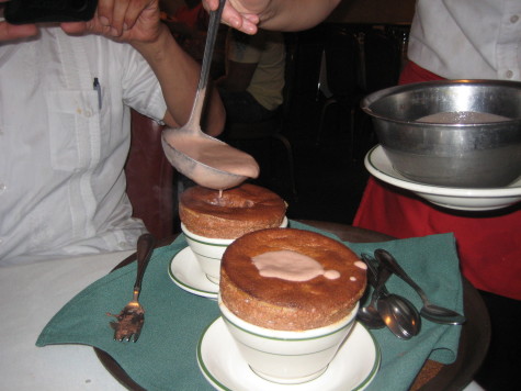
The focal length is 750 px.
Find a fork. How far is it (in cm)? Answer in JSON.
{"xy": [134, 306], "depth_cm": 90.3}
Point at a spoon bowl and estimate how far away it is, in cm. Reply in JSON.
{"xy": [399, 315], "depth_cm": 88.0}
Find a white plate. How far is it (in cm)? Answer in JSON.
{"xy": [191, 275], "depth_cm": 97.7}
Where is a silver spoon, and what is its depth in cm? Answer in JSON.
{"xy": [428, 305], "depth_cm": 89.8}
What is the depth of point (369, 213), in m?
1.45
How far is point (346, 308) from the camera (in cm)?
75.2
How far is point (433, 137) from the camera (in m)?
0.85
